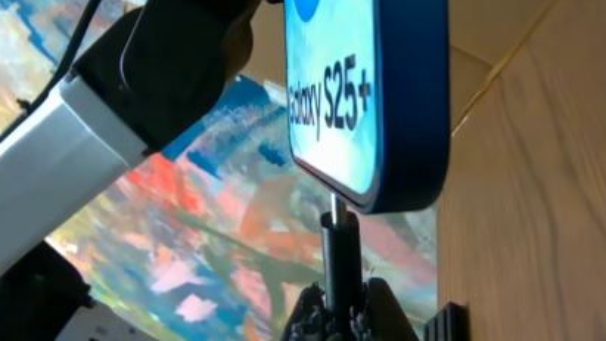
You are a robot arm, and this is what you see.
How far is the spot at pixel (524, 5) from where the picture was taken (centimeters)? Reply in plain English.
The image puts the spot at pixel (524, 5) at a depth of 66.5 centimetres.
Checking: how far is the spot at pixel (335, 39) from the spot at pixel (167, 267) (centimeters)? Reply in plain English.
distance from the spot at pixel (335, 39) to the spot at pixel (167, 267) is roughly 126.6 centimetres
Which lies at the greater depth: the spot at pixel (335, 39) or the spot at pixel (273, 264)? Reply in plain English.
Of the spot at pixel (335, 39) and the spot at pixel (273, 264), the one sitting further away is the spot at pixel (273, 264).
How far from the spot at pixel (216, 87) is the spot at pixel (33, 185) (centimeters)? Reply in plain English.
The spot at pixel (33, 185) and the spot at pixel (216, 87) are 12.1 centimetres apart.
